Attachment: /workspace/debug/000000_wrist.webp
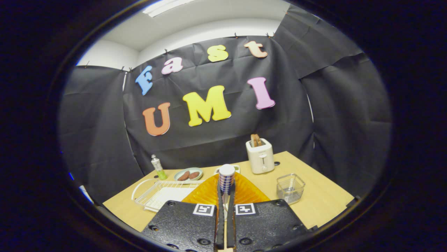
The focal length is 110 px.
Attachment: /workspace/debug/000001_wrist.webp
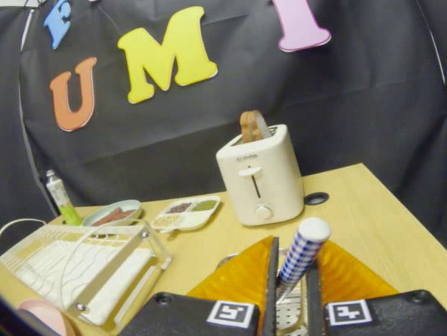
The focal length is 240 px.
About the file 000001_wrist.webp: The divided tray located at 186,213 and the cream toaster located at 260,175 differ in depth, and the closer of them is the cream toaster.
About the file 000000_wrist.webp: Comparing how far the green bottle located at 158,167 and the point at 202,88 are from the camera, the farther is the point at 202,88.
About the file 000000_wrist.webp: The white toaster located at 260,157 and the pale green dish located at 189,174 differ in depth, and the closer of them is the white toaster.
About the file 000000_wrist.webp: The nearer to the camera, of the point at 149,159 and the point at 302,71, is the point at 302,71.
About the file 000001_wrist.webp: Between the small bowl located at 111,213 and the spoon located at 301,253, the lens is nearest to the spoon.
